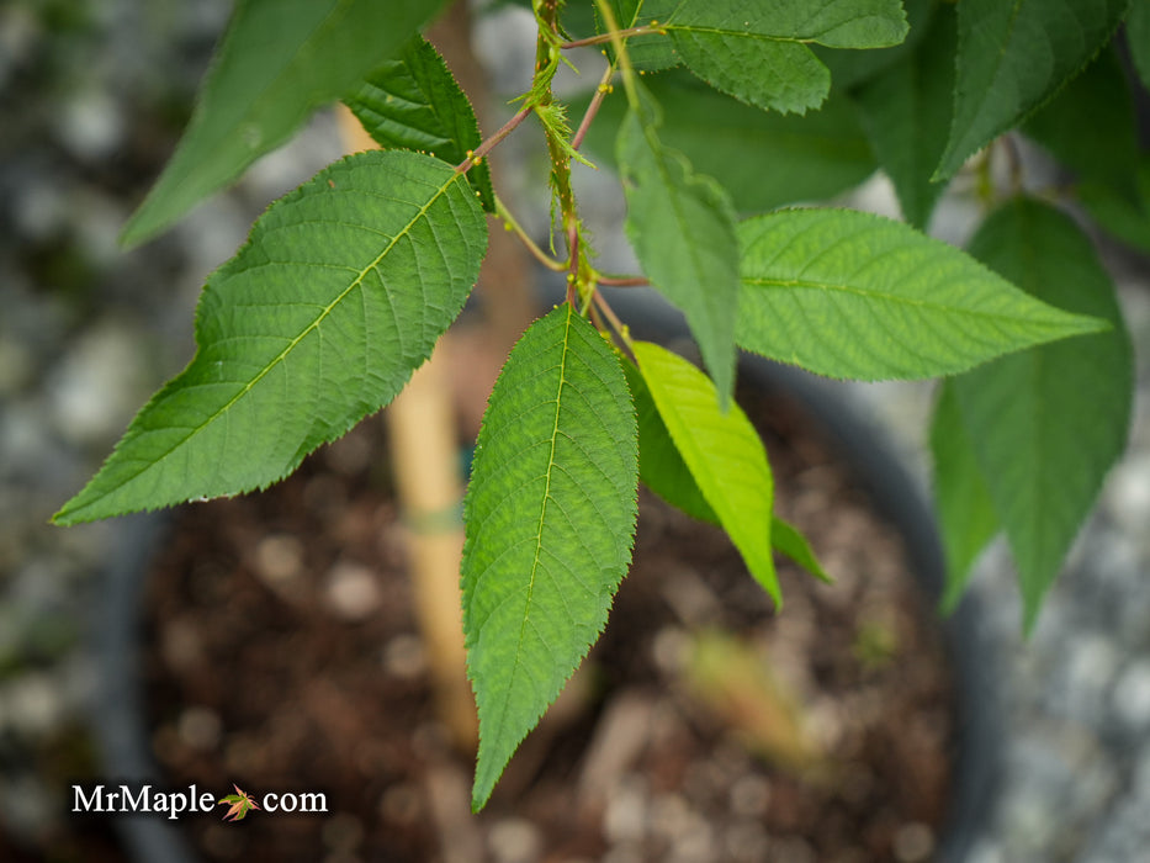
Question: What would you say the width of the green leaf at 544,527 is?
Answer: 3.2 cm

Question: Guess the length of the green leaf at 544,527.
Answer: 9.5 cm

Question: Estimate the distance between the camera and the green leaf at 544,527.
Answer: 27.4 cm

